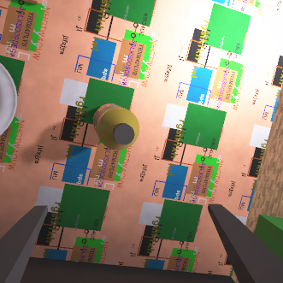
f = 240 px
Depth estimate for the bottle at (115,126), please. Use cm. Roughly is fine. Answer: 35 cm
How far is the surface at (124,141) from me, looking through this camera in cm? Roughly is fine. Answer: 35 cm
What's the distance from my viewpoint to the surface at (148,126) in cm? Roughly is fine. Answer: 51 cm
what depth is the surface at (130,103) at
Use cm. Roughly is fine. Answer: 49 cm
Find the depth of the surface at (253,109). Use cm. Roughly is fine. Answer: 57 cm
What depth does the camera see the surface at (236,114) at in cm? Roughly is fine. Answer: 56 cm
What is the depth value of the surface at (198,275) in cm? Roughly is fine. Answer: 63 cm
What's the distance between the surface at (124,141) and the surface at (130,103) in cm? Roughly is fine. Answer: 16 cm
